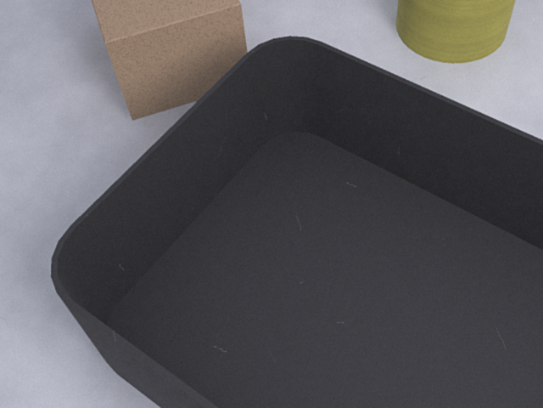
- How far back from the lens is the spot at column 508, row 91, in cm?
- approx. 49.7 cm
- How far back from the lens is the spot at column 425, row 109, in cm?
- approx. 39.2 cm
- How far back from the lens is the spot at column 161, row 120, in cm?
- approx. 50.4 cm
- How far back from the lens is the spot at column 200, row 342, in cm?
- approx. 39.9 cm
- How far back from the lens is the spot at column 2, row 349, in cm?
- approx. 40.9 cm
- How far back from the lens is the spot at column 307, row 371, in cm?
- approx. 38.5 cm
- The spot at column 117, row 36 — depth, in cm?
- approx. 44.5 cm
